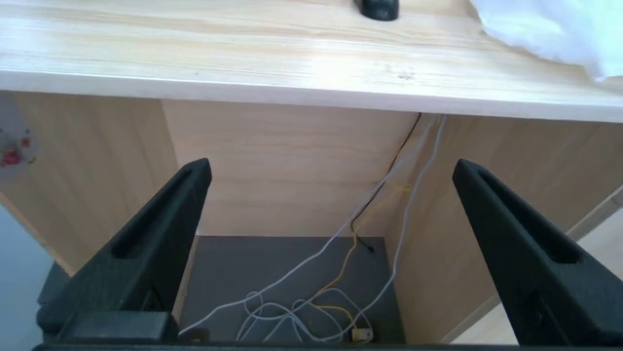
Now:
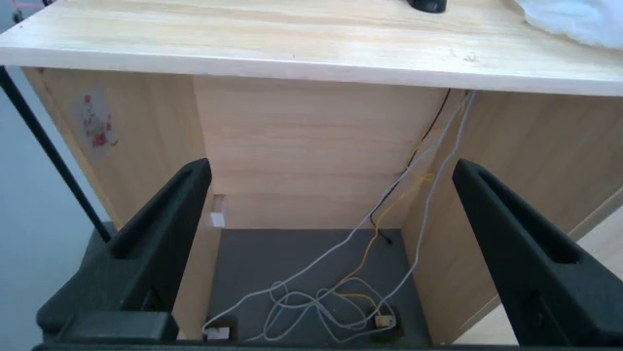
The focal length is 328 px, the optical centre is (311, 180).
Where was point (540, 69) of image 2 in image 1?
[482, 89]
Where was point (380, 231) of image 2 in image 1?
[360, 239]
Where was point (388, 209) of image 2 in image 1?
[369, 217]
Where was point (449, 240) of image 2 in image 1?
[426, 252]
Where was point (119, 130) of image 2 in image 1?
[43, 144]
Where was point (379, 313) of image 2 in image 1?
[355, 326]
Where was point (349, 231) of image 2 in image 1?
[327, 239]
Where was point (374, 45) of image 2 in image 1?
[296, 59]
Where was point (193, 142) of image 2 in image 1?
[158, 152]
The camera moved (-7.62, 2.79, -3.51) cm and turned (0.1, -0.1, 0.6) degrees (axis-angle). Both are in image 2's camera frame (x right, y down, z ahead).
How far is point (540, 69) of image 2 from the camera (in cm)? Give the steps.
Same point in image 1: (482, 89)
Lens distortion: small
With the camera's turn undone = (482, 89) rotated by (-0.1, 0.1, -0.6) degrees = (482, 88)
Shift in x = 482 - 540 = -58 px
Pixels from centre = 482 - 311 = 171 px
Depth = (focal length · move right - pixels from centre · move ahead) / shift = (328 · (-7.62) - 171 · (-3.51)) / (-58) = (-2499.36 - (-600.21)) / (-58) = -1899.15 / (-58) = 32.7 cm
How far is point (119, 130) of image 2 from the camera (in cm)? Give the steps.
Same point in image 1: (43, 144)
Lens distortion: small
With the camera's turn undone = (43, 144) rotated by (-0.1, 0.1, -0.6) degrees = (44, 147)
Shift in x = 44 - 119 = -75 px
Pixels from centre = 44 - 311 = -267 px
Depth = (focal length · move right - pixels from centre · move ahead) / shift = (328 · (-7.62) - (-267) · (-3.51)) / (-75) = (-2499.36 - 937.17) / (-75) = -3436.53 / (-75) = 45.8 cm
